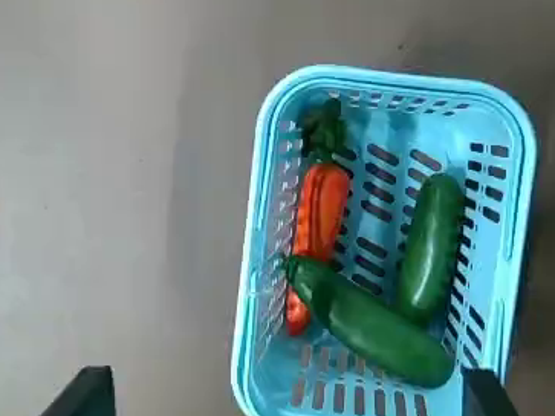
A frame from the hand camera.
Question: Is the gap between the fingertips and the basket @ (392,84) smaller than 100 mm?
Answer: no

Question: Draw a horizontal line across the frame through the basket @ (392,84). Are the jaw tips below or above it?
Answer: below

